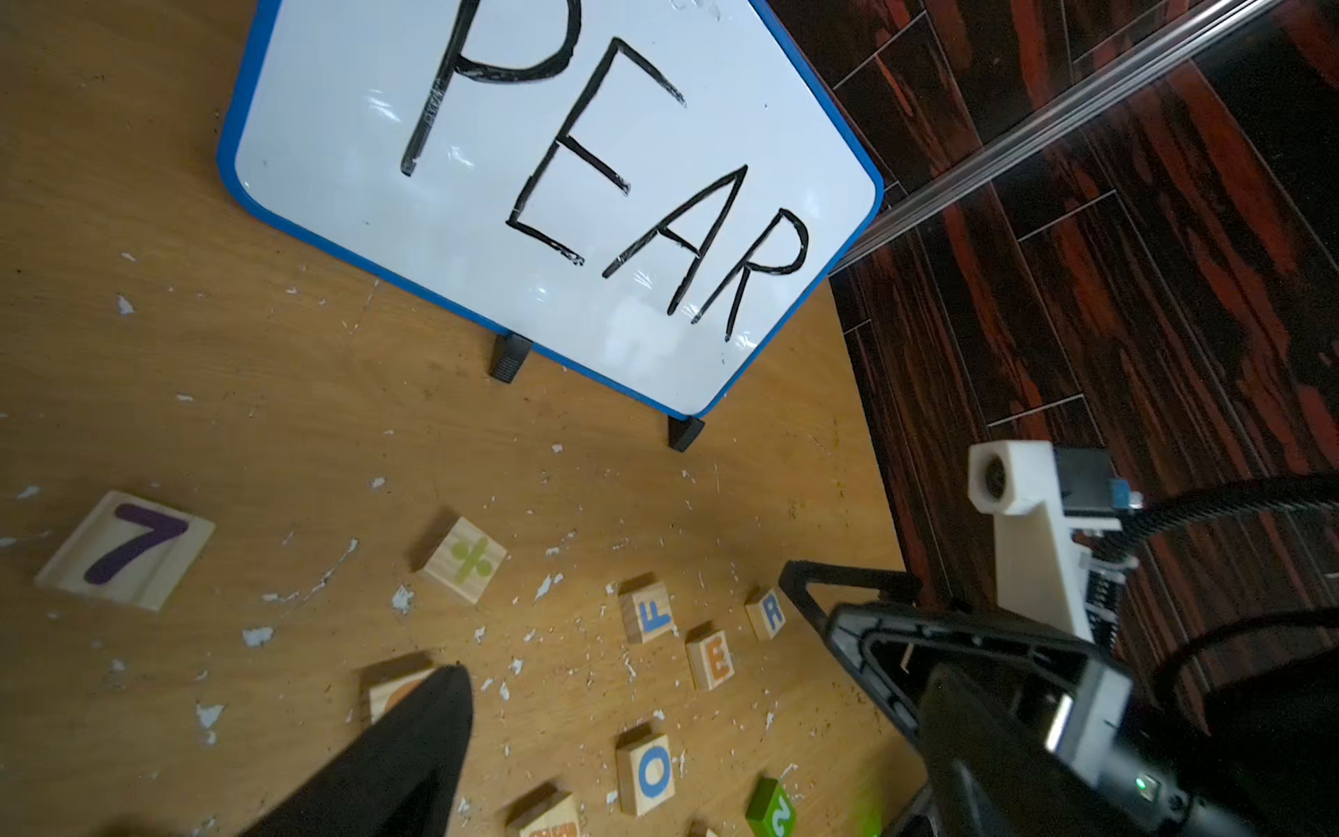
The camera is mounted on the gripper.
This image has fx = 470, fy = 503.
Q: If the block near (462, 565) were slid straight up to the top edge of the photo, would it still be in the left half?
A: yes
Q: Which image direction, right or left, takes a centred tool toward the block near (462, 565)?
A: left
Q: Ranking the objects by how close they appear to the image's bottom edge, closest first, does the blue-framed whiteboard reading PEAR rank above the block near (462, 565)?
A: no
